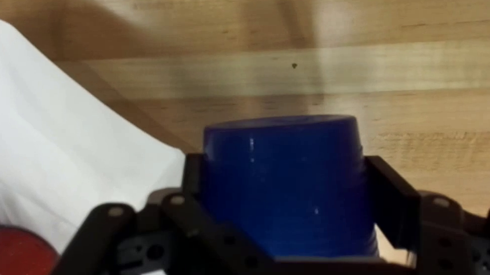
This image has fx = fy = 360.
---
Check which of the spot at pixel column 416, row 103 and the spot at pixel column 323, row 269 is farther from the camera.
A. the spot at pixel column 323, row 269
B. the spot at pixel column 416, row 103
B
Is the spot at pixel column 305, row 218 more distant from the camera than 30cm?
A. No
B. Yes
A
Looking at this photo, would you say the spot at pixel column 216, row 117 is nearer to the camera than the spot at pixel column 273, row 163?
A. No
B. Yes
A
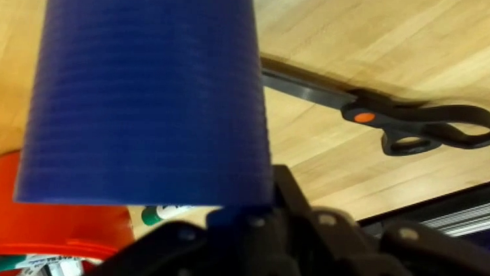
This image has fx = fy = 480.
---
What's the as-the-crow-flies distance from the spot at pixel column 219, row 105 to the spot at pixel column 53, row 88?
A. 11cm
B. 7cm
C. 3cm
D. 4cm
D
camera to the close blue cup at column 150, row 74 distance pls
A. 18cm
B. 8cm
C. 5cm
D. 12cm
D
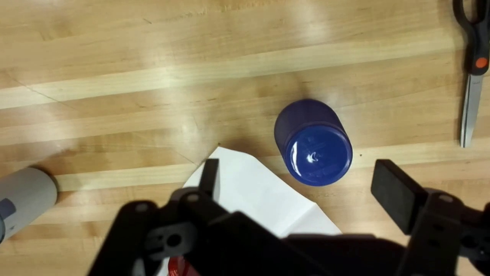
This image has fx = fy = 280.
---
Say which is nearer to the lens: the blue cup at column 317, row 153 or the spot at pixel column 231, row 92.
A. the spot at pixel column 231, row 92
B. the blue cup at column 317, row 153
B
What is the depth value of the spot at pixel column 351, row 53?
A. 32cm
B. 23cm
A
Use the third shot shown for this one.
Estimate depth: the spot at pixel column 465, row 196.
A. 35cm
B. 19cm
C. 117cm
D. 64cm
A
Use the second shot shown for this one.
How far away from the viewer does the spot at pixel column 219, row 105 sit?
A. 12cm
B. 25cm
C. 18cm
A
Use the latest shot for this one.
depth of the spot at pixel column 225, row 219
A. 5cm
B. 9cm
B
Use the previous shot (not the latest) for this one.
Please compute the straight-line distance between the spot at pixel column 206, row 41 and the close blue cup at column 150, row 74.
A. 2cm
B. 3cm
A
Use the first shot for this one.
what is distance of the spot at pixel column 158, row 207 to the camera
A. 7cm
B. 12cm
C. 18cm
B
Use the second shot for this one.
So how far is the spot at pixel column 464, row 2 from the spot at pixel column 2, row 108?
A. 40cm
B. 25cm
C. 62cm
B
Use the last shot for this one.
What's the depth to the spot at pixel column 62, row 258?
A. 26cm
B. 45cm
B
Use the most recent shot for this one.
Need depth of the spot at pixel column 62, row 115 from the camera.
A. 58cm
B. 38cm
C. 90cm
B
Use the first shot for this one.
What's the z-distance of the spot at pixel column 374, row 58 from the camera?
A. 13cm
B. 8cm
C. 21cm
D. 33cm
C
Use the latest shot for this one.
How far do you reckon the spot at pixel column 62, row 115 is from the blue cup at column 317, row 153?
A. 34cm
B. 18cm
A
